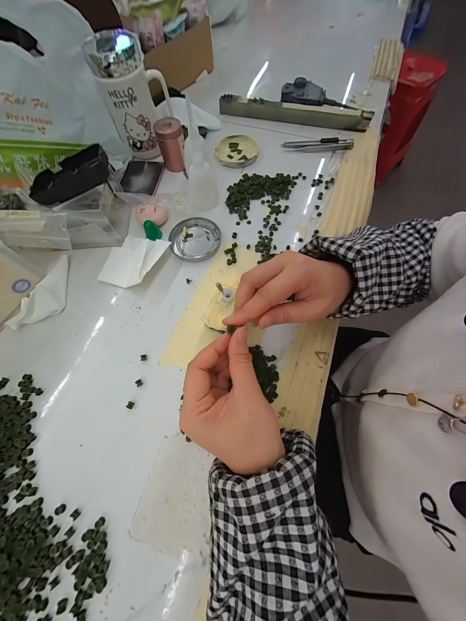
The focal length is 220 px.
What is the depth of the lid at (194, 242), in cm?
33.6
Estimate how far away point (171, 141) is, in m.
0.353
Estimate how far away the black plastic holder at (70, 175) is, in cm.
29.1
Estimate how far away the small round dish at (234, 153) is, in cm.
40.8
